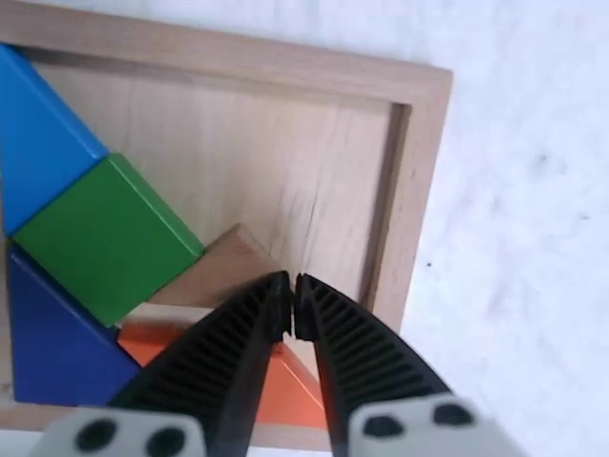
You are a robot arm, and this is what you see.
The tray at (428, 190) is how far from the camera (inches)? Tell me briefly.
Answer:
Estimated at 4.6 inches.
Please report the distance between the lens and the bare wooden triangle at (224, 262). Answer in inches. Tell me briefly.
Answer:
I'd say 4.8 inches.
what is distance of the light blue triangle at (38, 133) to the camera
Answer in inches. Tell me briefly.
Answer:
It's 4.1 inches away.
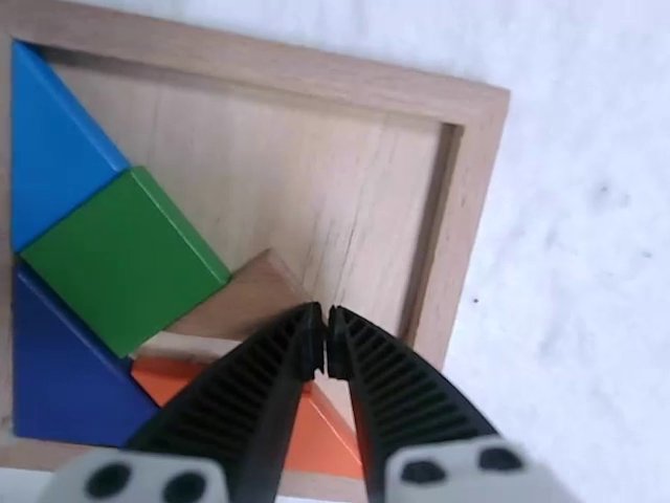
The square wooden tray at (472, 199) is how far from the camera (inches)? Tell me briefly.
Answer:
Estimated at 4.6 inches.
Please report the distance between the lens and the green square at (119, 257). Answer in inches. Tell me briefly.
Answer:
I'd say 4.4 inches.
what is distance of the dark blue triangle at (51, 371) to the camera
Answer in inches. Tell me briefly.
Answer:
It's 4.7 inches away.
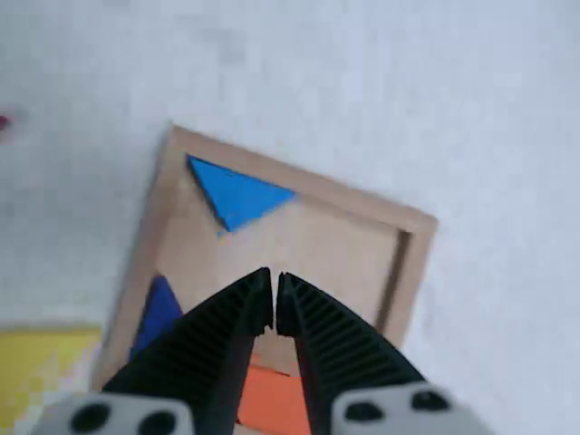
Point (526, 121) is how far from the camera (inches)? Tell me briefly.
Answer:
Estimated at 7.5 inches.
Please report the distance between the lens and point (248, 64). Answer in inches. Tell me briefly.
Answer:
I'd say 7.0 inches.
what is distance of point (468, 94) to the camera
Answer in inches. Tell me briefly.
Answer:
It's 7.4 inches away.
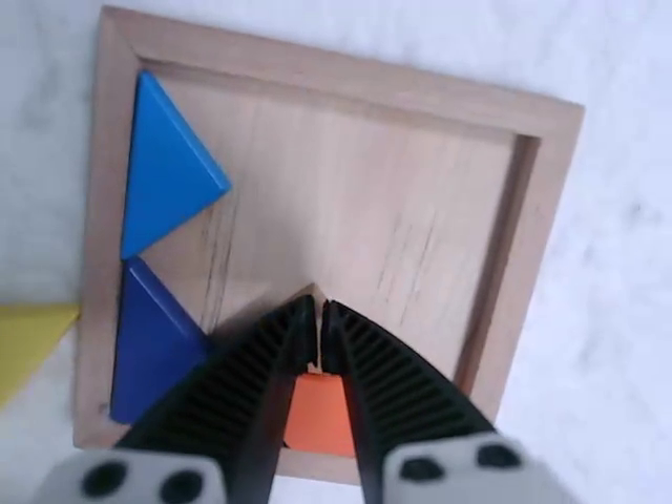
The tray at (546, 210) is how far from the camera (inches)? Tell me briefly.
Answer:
Estimated at 5.2 inches.
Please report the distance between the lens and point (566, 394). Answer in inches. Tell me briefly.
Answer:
I'd say 5.9 inches.
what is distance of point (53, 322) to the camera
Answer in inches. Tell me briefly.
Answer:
It's 5.1 inches away.
